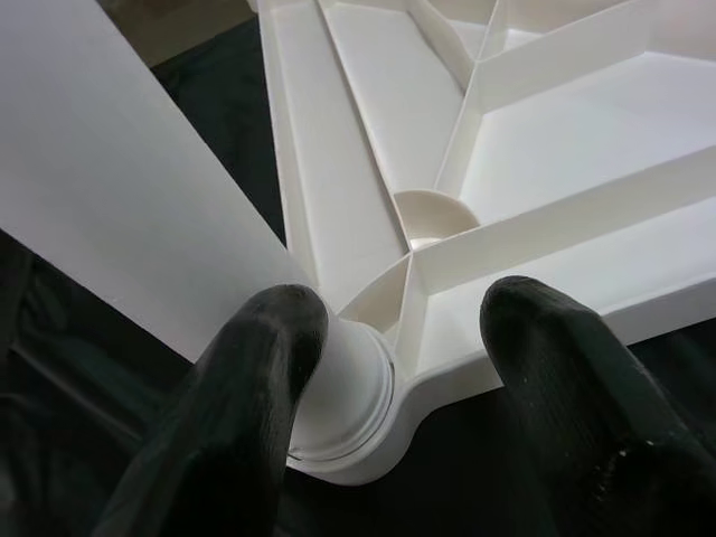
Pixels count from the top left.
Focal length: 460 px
the corner leg socket at (x=346, y=385) z-depth: 10.8 cm
estimated depth of the point at (x=481, y=246): 14.4 cm
the point at (x=356, y=415) depth from viewpoint: 11.2 cm
